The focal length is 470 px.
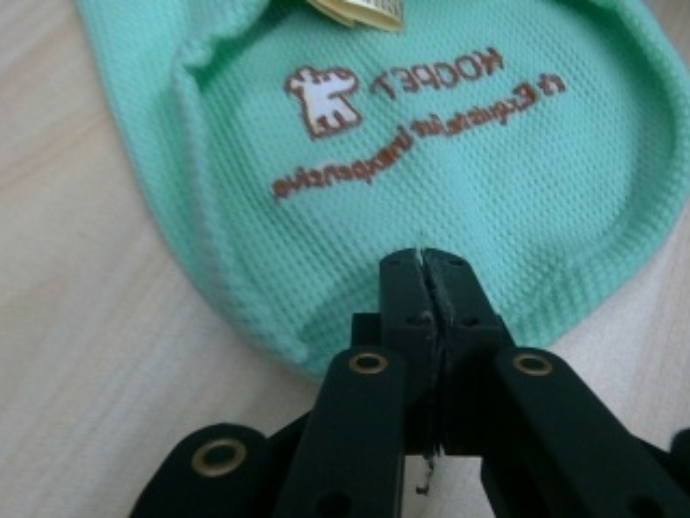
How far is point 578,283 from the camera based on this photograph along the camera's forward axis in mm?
97

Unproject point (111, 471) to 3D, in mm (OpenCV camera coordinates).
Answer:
(-48, 44, 101)

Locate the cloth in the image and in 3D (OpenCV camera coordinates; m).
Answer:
(430,139), at (0.020, -0.028, 0.109)

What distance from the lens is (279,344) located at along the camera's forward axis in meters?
0.101

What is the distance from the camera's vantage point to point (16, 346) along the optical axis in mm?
109

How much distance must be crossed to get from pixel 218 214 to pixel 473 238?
58 mm

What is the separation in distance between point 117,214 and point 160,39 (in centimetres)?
5.5

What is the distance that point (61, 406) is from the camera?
0.105 meters

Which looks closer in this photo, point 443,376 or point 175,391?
point 443,376

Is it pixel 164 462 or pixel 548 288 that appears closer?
pixel 164 462

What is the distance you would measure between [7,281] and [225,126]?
0.062m

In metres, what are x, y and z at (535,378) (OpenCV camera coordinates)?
(0.027, 0.017, 0.065)

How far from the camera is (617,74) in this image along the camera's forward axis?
0.130 meters

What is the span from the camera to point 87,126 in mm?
130

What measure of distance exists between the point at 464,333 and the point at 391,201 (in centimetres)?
3.9

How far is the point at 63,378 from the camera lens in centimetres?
10.7

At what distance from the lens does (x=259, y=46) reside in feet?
0.448

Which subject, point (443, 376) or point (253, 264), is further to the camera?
point (253, 264)
